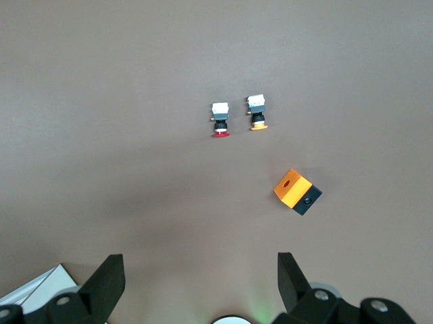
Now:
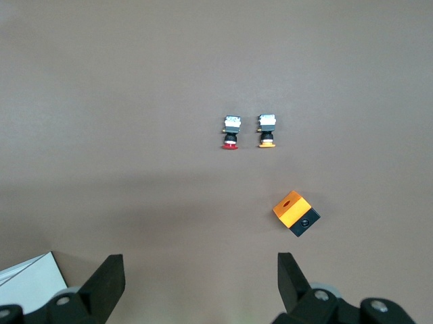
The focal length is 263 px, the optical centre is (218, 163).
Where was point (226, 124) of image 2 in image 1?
[214, 112]
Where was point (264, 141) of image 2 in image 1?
[255, 123]
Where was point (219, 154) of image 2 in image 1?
[211, 143]
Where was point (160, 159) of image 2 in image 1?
[151, 158]
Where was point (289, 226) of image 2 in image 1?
[292, 206]
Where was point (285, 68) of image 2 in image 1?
[268, 41]
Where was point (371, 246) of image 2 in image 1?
[375, 211]
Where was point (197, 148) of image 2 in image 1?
[188, 141]
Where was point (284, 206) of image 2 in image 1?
[284, 186]
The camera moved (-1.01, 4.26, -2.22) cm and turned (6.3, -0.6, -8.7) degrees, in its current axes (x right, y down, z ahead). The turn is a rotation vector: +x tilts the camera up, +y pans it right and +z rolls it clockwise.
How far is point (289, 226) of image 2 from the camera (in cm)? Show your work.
Same point in image 1: (292, 206)
Lens distortion: small
Without the rotation = (292, 206) rotated by (-6.3, 0.6, 8.7) degrees = (287, 248)
Parallax in y = 248 - 226 = 22 px
Pixels from centre = 248 - 163 = 85 px
Depth = (focal length · move down - pixels from centre · move ahead) / parallax = (263 · 4.26 - 85 · (-2.22)) / 22 = (1120.38 - (-188.7)) / 22 = 1309.08 / 22 = 59.5 cm
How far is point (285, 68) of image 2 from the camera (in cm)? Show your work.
Same point in image 1: (268, 41)
Lens distortion: small
Without the rotation = (268, 41) rotated by (-6.3, 0.6, 8.7) degrees = (284, 83)
Parallax in y = 83 - 68 = 15 px
Pixels from centre = 83 - 163 = -80 px
Depth = (focal length · move down - pixels from centre · move ahead) / parallax = (263 · 4.26 - (-80) · (-2.22)) / 15 = (1120.38 - 177.6) / 15 = 942.78 / 15 = 62.9 cm
